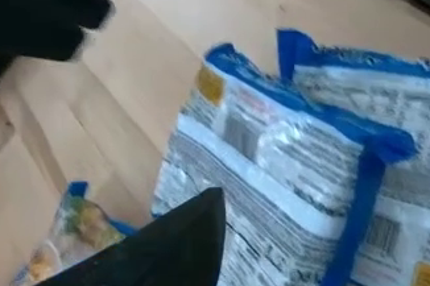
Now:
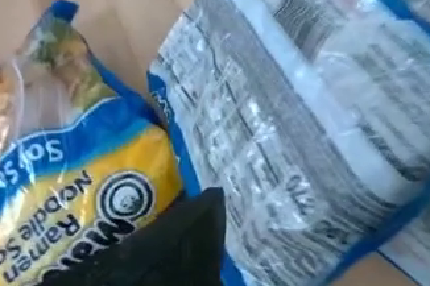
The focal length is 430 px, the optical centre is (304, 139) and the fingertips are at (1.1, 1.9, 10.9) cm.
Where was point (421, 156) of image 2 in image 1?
[337, 198]
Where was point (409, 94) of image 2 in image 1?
[315, 159]
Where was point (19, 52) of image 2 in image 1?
[51, 231]
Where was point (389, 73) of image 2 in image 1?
[300, 149]
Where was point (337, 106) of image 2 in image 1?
[277, 184]
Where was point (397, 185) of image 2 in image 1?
[330, 223]
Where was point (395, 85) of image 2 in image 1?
[305, 156]
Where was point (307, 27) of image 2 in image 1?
[245, 138]
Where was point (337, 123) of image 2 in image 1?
[280, 196]
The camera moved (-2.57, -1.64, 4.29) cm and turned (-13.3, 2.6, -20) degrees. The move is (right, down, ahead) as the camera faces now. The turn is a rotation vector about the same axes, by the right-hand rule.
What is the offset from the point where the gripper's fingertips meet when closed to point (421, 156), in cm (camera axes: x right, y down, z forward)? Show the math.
In image 1: (337, 198)
Lens distortion: small
With the camera's turn undone = (337, 198) rotated by (13.3, -2.6, 20) degrees = (313, 104)
Parallax in x = 313 - 421 = -108 px
Pixels from centre = 313 - 304 = 9 px
Depth = (focal length * move right - pixels from centre * move ahead) / parallax = (430 * (-2.57) - 9 * 4.29) / (-108) = (-1105.1 - 38.61) / (-108) = -1143.71 / (-108) = 10.6 cm
Right of the camera = (x - centre x) * depth / focal length = (421 - 304) * 10.6 / 430 = 2.9 cm
Down from the camera = (y - centre y) * depth / focal length = (156 - 139) * 10.6 / 430 = 0.4 cm
Offset = (right, down, depth) - fingertips = (2.9, 0.4, 10.6) - (1.1, 1.9, 10.9) = (1.8, -1.5, -0.3) cm
Would the fingertips close on that exact spot? maybe
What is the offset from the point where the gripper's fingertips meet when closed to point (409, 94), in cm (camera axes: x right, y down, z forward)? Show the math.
In image 1: (315, 159)
Lens distortion: small
With the camera's turn undone = (315, 159) rotated by (13.3, -2.6, 20) degrees = (306, 59)
Parallax in x = 306 - 409 = -103 px
Pixels from centre = 306 - 304 = 2 px
Depth = (focal length * move right - pixels from centre * move ahead) / parallax = (430 * (-2.57) - 2 * 4.29) / (-103) = (-1105.1 - 8.58) / (-103) = -1113.68 / (-103) = 10.8 cm
Right of the camera = (x - centre x) * depth / focal length = (409 - 304) * 10.8 / 430 = 2.6 cm
Down from the camera = (y - centre y) * depth / focal length = (94 - 139) * 10.8 / 430 = -1.1 cm
Offset = (right, down, depth) - fingertips = (2.6, -1.1, 10.8) - (1.1, 1.9, 10.9) = (1.5, -3.0, -0.1) cm
Would the fingertips close on that exact spot? no
